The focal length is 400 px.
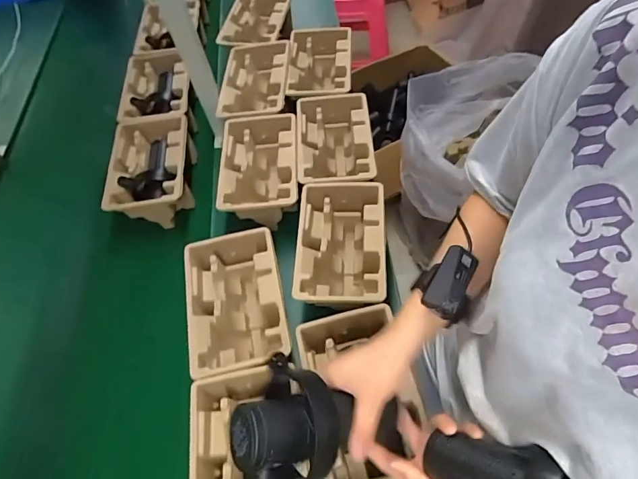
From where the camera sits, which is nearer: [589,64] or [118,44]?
[589,64]

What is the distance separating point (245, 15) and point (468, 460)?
3.434 feet

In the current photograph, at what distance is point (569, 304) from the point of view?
24.7 cm

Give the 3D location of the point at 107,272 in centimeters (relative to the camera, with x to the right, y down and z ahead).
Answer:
(-43.2, 6.8, 85.3)

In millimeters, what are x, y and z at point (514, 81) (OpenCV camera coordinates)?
(595, -479, 1193)

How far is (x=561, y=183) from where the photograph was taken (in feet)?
0.811

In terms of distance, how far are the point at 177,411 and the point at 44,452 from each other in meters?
0.229

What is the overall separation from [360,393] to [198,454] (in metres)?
0.276

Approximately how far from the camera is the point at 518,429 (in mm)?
344

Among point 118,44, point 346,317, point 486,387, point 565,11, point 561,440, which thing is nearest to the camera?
point 561,440

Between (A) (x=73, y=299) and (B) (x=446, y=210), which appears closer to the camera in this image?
(A) (x=73, y=299)

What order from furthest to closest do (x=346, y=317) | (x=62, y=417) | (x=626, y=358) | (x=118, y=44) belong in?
(x=118, y=44) → (x=62, y=417) → (x=346, y=317) → (x=626, y=358)

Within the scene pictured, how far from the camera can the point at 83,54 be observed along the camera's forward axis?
126.9 cm

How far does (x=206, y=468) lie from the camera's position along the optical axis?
57.0 centimetres

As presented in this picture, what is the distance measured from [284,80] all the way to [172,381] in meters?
0.688

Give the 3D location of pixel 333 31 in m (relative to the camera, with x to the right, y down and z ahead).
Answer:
(0.036, -0.482, 0.936)

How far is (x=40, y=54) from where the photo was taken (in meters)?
1.151

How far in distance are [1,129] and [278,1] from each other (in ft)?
2.414

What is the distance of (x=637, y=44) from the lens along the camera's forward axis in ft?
0.649

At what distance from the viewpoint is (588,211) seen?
0.765 feet

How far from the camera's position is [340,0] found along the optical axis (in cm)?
164.7

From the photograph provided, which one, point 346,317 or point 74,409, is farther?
point 74,409

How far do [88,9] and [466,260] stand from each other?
4.761 feet
